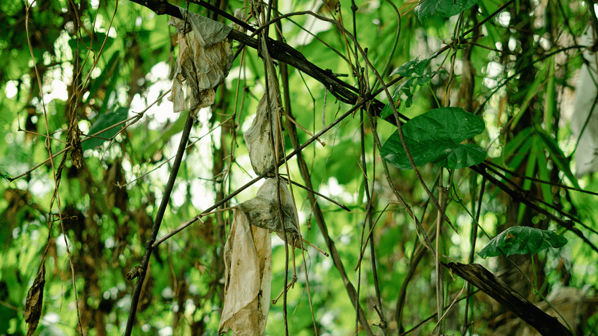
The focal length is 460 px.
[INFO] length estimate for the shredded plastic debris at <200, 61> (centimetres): 14
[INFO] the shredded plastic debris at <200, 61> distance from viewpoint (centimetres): 64
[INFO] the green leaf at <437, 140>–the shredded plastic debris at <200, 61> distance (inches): 14
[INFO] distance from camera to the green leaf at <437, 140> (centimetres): 69
